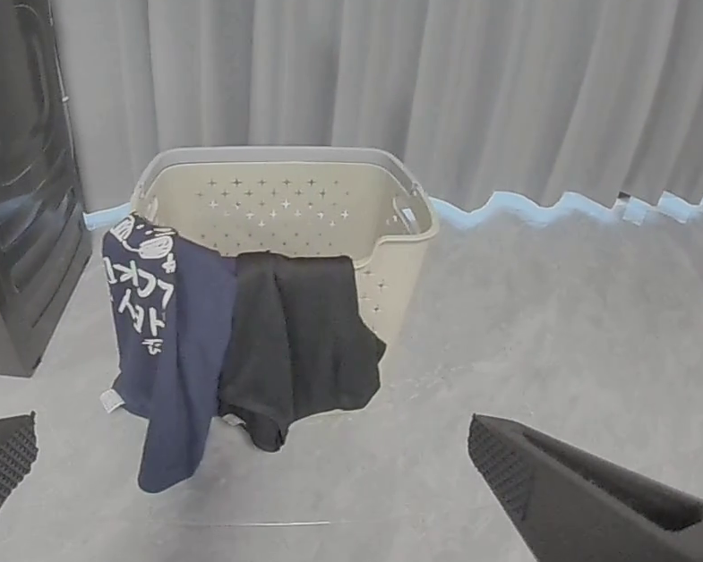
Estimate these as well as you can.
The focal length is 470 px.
Q: Length of the straight line joining the spot at pixel 406,144 and the spot at pixel 365,112 in m?
A: 0.136
Q: In terms of distance to the camera, which is greater: the spot at pixel 274,355 or the spot at pixel 164,33?
A: spot at pixel 164,33
Q: Between the spot at pixel 434,455 and the spot at pixel 365,112, which is nearer the lens?
A: spot at pixel 434,455
Q: How far from the spot at pixel 434,455 is the spot at pixel 502,172 in m?
A: 0.798
Q: Distance from camera: which is greater, the spot at pixel 142,128 or the spot at pixel 502,172?
A: spot at pixel 502,172
Q: Estimate the distance between the camera and the spot at pixel 406,144. (Unit: m)
A: 1.098
Q: How far is the spot at pixel 142,128 located from the spot at pixel 164,33 in m?
A: 0.253
